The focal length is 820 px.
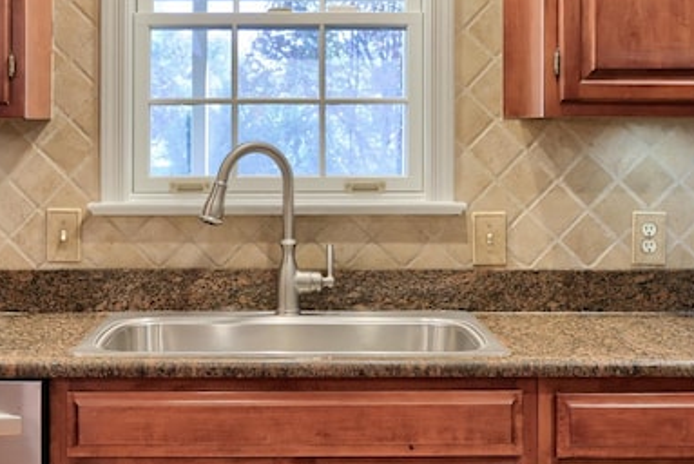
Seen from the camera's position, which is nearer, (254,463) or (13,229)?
(254,463)

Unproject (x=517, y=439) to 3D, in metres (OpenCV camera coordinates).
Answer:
(0.32, 0.39, 1.58)

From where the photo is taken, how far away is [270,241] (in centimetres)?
209

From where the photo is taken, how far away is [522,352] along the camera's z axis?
1637 mm

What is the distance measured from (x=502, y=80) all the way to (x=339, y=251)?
604 mm

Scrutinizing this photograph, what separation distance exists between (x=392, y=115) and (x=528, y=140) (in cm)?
36

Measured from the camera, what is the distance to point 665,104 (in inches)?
72.7

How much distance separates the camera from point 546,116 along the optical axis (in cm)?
187

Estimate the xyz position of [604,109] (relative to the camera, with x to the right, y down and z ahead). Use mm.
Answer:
(567, -272, 1846)

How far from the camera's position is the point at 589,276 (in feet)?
7.00

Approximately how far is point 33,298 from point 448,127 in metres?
1.14

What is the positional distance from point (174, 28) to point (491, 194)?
0.93m

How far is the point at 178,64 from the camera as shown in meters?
2.13

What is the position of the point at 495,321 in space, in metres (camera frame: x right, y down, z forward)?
(0.35, 0.21, 2.00)

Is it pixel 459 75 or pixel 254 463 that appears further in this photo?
pixel 459 75

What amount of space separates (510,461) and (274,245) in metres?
0.81

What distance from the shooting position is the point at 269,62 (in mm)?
2150

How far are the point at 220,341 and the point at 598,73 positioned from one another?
107cm

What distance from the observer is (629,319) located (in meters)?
2.04

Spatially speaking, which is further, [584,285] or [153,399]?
[584,285]

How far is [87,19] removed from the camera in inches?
79.3
